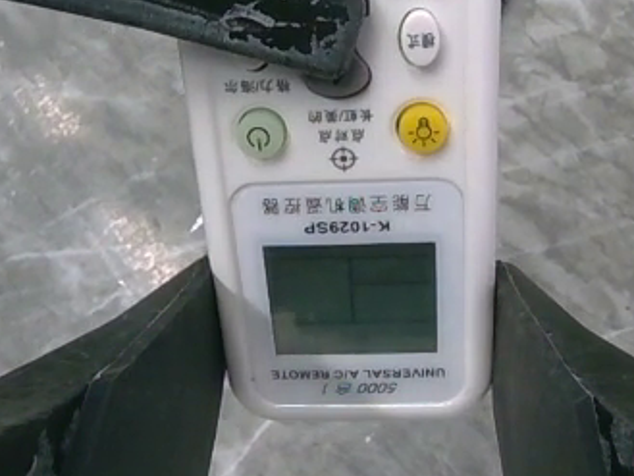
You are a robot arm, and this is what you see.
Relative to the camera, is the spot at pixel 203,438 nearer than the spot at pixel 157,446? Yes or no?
No.

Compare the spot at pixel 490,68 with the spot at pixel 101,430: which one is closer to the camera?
That's the spot at pixel 101,430.

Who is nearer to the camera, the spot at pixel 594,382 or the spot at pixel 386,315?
The spot at pixel 594,382, it seems.

